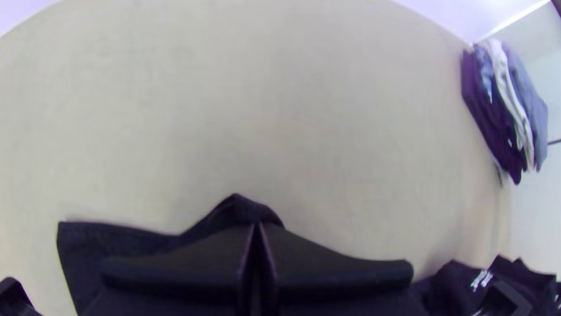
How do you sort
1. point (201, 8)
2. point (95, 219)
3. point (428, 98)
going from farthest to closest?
point (428, 98) > point (201, 8) > point (95, 219)

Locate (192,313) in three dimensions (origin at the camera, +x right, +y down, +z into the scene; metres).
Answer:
(-0.017, 0.032, 0.036)

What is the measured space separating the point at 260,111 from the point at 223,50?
7.0 cm

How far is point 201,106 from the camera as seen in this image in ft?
0.56

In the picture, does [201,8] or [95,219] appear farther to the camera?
[201,8]

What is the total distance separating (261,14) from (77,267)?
0.29m

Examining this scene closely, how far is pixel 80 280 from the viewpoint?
0.324 feet

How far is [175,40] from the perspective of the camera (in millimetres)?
173

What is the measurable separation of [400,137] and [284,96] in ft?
0.48

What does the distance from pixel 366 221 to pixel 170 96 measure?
0.21m

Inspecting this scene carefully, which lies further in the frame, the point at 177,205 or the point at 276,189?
the point at 276,189

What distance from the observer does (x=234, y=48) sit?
189mm

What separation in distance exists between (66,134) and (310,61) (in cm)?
24.1

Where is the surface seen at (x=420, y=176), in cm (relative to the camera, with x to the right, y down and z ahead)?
(17.4, 2.0, 24.0)

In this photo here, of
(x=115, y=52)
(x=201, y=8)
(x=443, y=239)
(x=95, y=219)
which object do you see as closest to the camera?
(x=95, y=219)

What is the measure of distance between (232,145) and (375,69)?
0.20 meters

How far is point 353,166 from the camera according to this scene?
0.21 metres

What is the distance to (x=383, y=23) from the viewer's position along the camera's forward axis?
0.919 ft

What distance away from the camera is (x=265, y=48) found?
0.20 metres

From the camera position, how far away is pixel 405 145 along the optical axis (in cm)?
23.8

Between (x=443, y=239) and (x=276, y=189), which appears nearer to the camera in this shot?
(x=276, y=189)

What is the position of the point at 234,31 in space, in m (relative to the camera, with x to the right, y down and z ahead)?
(-0.042, -0.125, 0.193)

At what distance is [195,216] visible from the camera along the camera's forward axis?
0.15 meters
